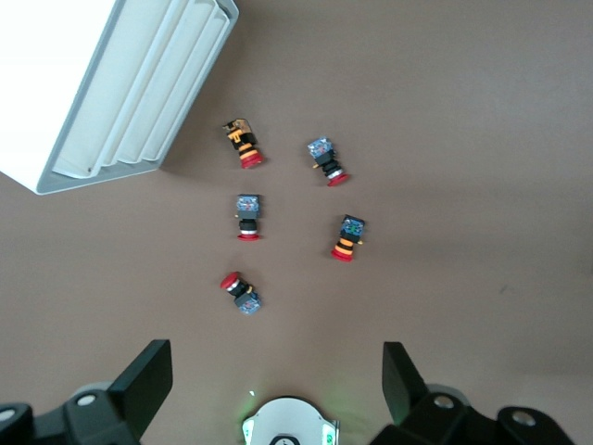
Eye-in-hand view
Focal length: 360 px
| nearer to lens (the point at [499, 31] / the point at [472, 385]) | The point at [499, 31] |
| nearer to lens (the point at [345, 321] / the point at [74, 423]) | The point at [74, 423] |
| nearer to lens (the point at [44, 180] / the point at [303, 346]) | The point at [44, 180] |
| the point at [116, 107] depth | 38.4 centimeters |
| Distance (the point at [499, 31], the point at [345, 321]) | 54.2 centimeters |
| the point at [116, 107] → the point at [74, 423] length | 36.8 centimeters |
